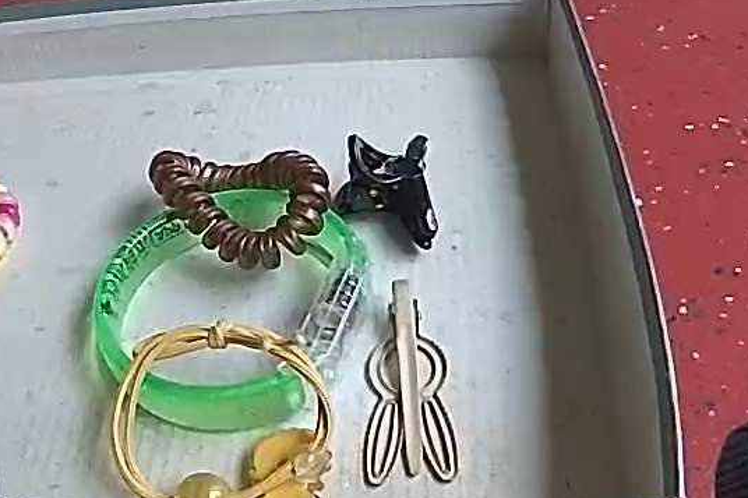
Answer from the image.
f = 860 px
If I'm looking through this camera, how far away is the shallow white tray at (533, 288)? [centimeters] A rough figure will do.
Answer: 23 cm.
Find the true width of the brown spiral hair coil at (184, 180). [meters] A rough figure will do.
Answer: 0.04 m.
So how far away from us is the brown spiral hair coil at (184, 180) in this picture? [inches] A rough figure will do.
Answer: 9 in.
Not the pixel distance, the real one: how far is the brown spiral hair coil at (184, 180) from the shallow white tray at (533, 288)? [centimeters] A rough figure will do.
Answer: 10 cm.
